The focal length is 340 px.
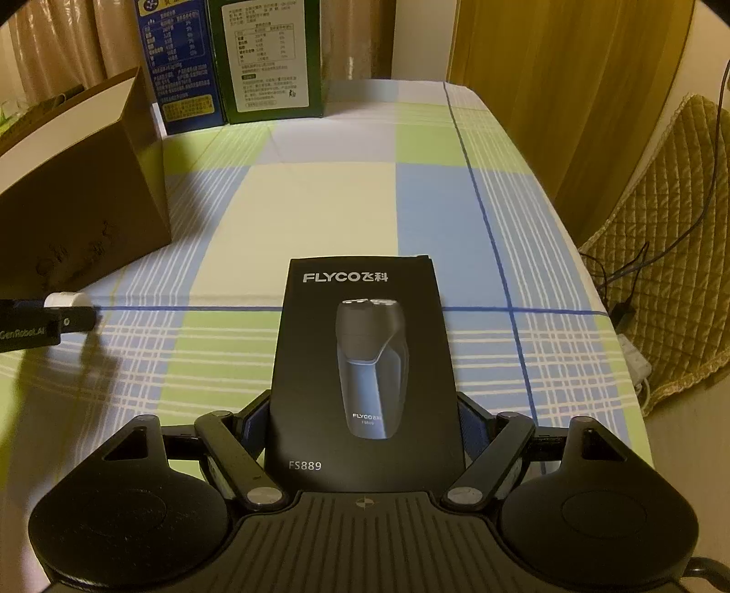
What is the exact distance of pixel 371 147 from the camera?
324mm

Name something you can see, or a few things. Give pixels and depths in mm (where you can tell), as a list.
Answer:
- checked tablecloth (319,195): 276 mm
- brown box (82,205): 171 mm
- blue carton (182,68): 287 mm
- green carton (269,59): 296 mm
- black FLYCO shaver box (360,337): 135 mm
- quilted chair (675,255)

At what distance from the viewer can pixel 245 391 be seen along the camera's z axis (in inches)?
7.11

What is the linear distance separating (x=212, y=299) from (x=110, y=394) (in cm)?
9.8

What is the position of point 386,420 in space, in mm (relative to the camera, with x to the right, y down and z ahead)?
(8, 38, 117)

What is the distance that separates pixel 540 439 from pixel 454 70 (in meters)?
0.575

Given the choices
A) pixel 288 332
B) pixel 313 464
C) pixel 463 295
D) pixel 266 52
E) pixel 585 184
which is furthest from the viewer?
pixel 585 184

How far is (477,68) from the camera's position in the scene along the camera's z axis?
43.3cm

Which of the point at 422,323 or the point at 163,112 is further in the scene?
the point at 163,112

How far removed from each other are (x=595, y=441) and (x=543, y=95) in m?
0.636

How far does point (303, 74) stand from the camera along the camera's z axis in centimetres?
31.6

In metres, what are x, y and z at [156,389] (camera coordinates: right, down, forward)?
(-0.127, 0.046, 0.178)

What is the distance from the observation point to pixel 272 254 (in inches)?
9.36

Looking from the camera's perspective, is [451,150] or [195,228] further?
[451,150]

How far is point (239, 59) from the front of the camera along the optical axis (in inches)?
11.47

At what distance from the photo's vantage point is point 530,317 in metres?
0.211

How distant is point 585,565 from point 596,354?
20.7cm

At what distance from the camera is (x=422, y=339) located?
136mm
